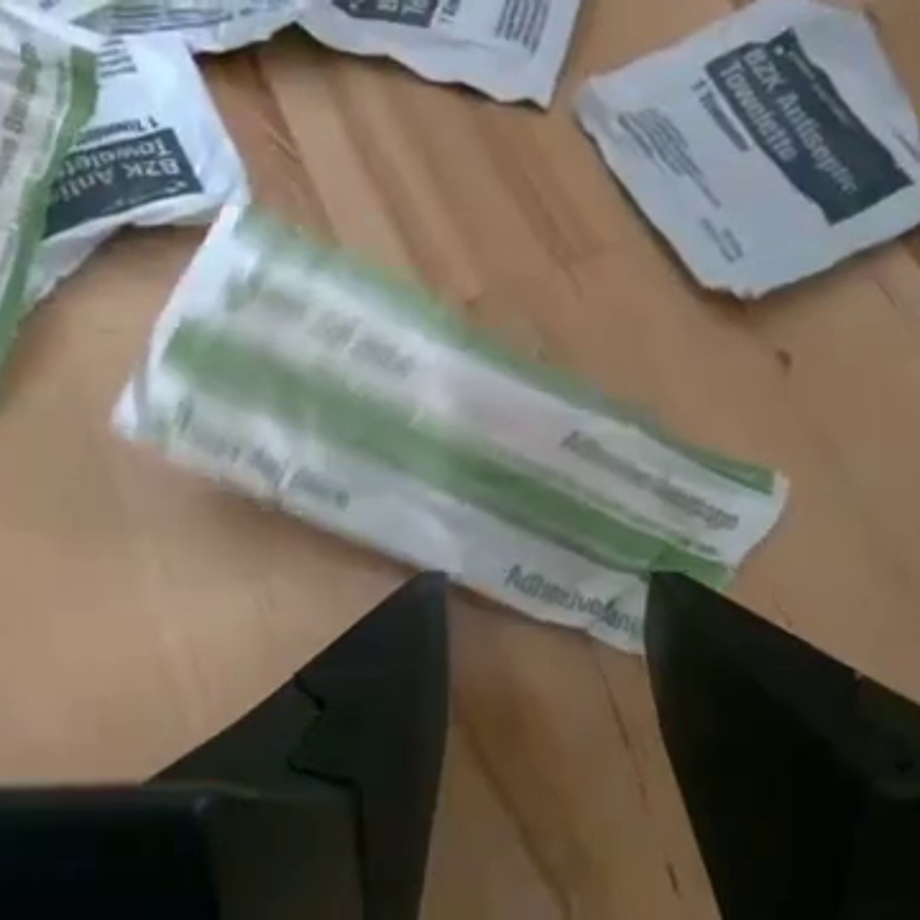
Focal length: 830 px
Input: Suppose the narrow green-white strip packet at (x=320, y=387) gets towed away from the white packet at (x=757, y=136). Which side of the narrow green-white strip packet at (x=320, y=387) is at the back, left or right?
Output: right
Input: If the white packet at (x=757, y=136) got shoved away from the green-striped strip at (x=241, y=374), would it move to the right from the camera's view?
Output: yes
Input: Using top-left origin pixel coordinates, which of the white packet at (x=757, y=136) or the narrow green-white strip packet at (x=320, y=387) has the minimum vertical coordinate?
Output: the white packet
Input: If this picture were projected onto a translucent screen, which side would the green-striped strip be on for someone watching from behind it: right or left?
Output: right
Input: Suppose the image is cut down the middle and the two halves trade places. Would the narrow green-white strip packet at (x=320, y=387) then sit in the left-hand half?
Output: no
